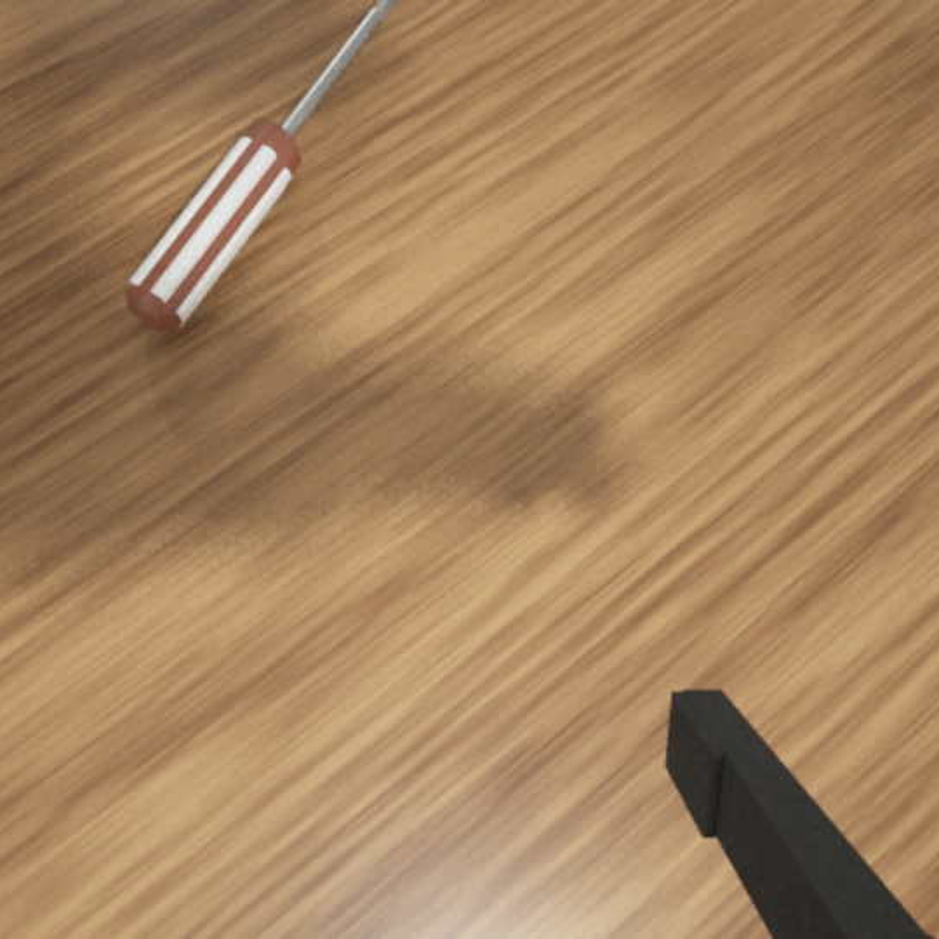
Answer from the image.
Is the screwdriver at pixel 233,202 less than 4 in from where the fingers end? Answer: No
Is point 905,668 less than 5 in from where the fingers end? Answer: No
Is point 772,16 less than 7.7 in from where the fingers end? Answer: No
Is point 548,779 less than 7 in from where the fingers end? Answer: Yes
